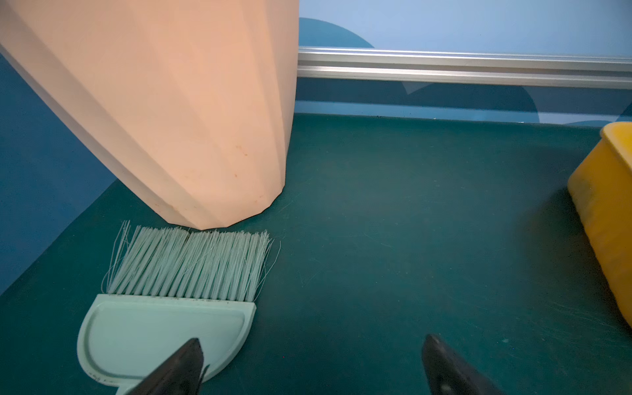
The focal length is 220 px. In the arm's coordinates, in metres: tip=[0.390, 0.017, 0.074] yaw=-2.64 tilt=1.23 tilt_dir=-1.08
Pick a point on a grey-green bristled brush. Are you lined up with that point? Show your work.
Grey-green bristled brush: at (165, 324)
Going straight down, the gripper lands at: (311, 367)
Gap right in the picture ≈ -0.099 m
Gap up in the picture ≈ 0.021 m
Picture right, in the arm's axes = (cos(yaw), sin(yaw)) = (cos(-2.64), sin(-2.64)) = (-0.877, -0.481)
Picture up, in the arm's axes = (-sin(yaw), cos(yaw)) = (0.481, -0.877)
Move = gap right · picture right + gap up · picture up = -0.099 · (-0.877, -0.481) + 0.021 · (0.481, -0.877) = (0.097, 0.029) m
Target = tip + move = (0.390, 0.017) + (0.097, 0.029) = (0.487, 0.046) m
Distance to move = √(0.097² + 0.029²) = 0.101 m
Lined up (within 0.02 m)? 0.101 ≥ 0.02, so no
